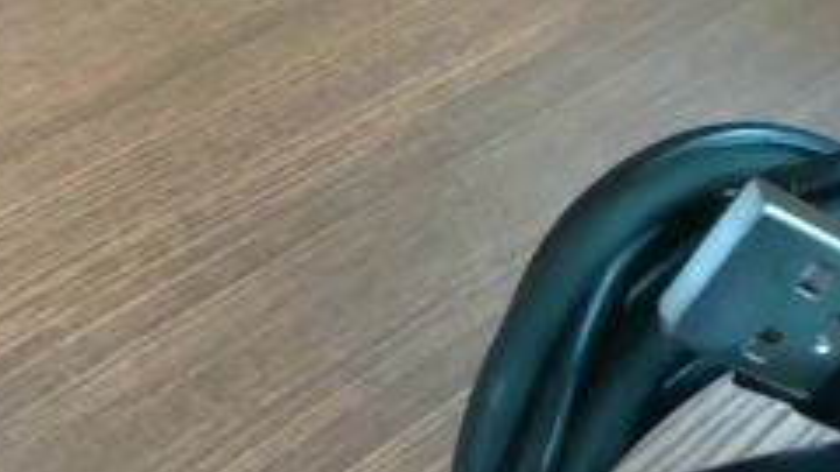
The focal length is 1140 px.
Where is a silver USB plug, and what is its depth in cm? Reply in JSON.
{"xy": [792, 284], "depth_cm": 8.7}
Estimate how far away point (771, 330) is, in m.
0.088
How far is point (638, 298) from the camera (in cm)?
9.8
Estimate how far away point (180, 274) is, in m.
0.334
